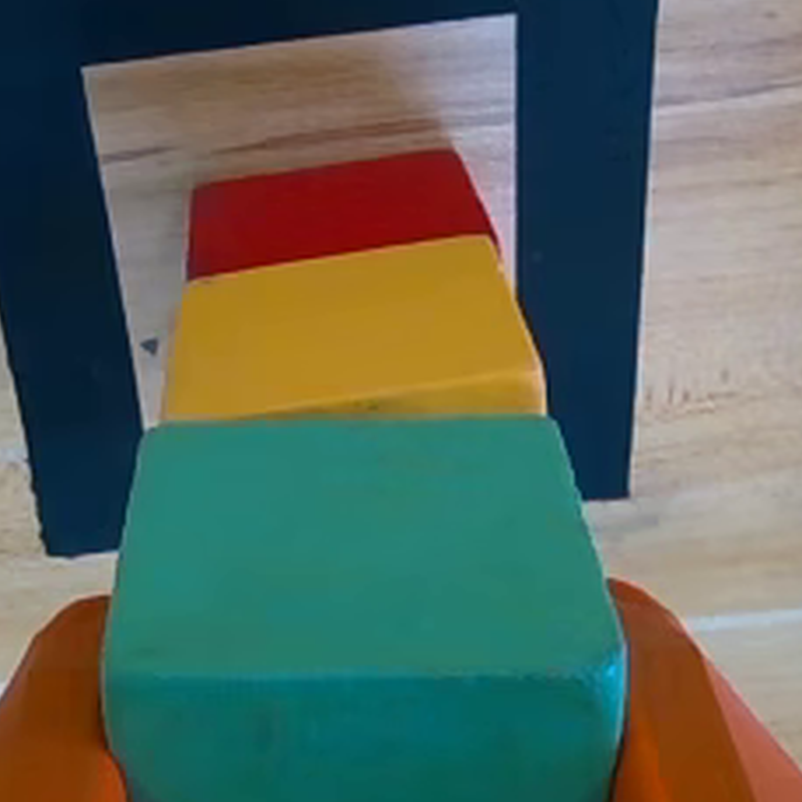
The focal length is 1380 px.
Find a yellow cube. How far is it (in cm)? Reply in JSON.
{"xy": [355, 341], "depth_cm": 15.1}
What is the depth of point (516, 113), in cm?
20.2
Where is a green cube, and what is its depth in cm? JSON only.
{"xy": [355, 667], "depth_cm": 10.7}
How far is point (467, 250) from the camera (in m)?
0.167
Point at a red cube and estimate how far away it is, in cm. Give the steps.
Pixel: (341, 215)
Edges: (192, 231), (477, 192)
Apparent span = √((477 − 192)² + (231 − 192)²) = 288 px
Physical span ≈ 3.9 cm
Distance from the camera = focal length × physical span / apparent span = 1380 × 3.9 / 288 = 18.7 cm
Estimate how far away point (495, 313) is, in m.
0.152
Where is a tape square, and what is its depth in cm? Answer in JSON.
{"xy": [19, 236], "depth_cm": 21.1}
